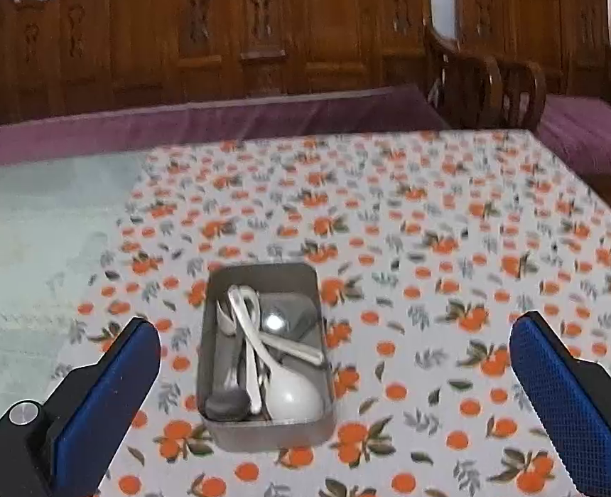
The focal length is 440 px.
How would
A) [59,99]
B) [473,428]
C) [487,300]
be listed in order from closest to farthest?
[473,428] → [487,300] → [59,99]

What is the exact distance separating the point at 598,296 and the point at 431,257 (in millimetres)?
243

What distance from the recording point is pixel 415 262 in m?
0.576

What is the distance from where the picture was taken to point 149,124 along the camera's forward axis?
50.57 inches

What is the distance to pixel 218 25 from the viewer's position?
1340mm

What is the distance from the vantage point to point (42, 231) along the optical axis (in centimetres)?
66.4

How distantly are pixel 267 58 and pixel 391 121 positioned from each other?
0.495 metres

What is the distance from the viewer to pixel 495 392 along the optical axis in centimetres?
40.5

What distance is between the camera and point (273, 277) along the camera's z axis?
1.696 ft

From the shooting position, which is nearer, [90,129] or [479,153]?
[479,153]

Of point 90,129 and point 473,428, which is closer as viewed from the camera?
point 473,428

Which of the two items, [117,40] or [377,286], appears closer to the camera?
[377,286]

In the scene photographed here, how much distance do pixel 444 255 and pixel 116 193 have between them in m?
0.575

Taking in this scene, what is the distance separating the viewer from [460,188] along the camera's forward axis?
71.6 cm

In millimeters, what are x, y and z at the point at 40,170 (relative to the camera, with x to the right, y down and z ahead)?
(-598, -156, 838)

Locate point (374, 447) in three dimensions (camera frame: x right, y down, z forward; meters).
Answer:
(0.061, 0.186, 0.373)

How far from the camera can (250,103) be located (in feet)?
4.504

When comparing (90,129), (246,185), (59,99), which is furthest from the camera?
(59,99)

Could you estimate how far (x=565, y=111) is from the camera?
1256mm

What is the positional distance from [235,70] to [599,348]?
1.356 metres

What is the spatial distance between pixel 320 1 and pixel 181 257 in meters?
1.129

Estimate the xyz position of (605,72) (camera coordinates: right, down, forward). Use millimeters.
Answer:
(1226, -687, 1369)

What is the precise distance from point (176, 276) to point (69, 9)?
4.451 feet
